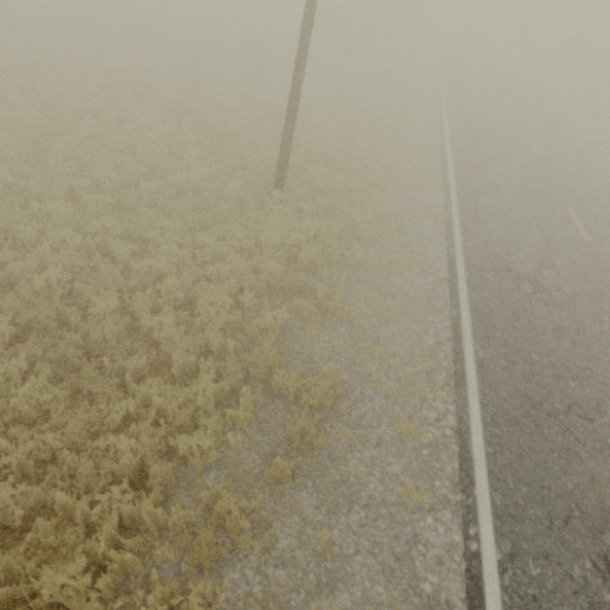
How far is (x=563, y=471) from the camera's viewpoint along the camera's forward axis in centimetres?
808

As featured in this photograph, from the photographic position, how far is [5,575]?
587cm

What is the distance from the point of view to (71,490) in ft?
22.2

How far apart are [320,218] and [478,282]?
13.1ft

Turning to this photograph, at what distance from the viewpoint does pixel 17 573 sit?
232 inches

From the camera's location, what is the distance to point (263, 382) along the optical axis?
28.1 feet

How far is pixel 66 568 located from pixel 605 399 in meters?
8.41

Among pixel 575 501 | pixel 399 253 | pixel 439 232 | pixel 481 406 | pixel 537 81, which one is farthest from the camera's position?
pixel 537 81

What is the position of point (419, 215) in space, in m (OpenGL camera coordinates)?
(3.15, 2.52, -14.62)

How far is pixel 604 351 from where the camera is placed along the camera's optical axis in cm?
1062

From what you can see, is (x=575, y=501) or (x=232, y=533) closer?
(x=232, y=533)

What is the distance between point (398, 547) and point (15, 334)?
634cm

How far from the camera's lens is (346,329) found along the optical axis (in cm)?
998

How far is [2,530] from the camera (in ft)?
20.4

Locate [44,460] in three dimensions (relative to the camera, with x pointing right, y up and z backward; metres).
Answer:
(-3.27, -1.89, -6.99)

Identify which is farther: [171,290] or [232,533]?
[171,290]

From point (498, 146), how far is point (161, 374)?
1730 cm

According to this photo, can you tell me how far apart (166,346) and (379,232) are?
265 inches

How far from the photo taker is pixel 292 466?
7.32 metres

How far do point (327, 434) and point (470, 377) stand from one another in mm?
2887

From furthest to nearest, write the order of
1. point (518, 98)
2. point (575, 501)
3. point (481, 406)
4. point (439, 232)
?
point (518, 98)
point (439, 232)
point (481, 406)
point (575, 501)

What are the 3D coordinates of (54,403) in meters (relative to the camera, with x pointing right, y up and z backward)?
(-3.33, -1.26, -7.31)

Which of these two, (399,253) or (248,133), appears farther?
(248,133)
